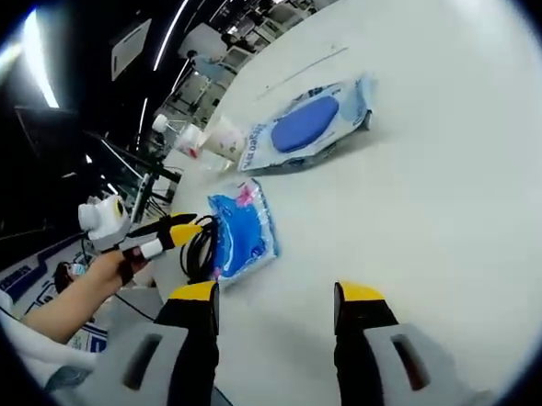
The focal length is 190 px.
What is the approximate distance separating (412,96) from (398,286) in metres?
0.17

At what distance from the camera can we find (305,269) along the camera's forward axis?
0.522 feet

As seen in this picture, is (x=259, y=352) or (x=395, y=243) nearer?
(x=395, y=243)

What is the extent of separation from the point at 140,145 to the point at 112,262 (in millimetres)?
5856

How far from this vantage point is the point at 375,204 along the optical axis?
5.25 inches

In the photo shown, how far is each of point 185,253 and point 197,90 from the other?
5436mm

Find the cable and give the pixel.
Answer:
(200,247)

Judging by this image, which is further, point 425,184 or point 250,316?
point 250,316

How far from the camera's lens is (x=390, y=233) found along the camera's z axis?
0.381 ft

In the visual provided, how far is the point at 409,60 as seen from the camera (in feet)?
0.45

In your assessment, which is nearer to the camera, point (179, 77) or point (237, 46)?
point (237, 46)

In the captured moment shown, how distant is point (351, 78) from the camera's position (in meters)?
0.20

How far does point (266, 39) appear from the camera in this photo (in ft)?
8.45

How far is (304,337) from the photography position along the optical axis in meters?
0.13

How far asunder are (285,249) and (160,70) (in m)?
6.09

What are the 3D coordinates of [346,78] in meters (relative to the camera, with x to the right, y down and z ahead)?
(0.104, -0.171, 0.213)

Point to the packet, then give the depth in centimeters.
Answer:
(242, 231), 22.6 centimeters

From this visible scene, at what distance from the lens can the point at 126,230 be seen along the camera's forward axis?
0.778 ft

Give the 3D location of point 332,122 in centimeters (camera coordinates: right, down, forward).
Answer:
(6.7, -8.8, 19.3)
